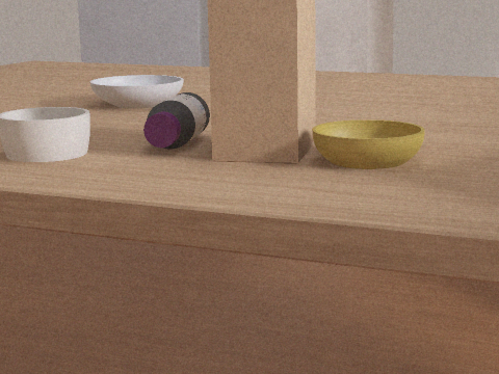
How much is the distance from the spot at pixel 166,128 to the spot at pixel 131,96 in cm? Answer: 26.2
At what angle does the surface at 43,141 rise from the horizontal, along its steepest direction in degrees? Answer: 84
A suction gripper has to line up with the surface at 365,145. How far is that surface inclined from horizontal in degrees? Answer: 82
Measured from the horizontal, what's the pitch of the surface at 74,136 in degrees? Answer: 85
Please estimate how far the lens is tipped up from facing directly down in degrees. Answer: 77
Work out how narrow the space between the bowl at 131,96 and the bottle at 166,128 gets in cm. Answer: 16.2
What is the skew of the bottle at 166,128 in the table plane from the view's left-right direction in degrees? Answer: 79
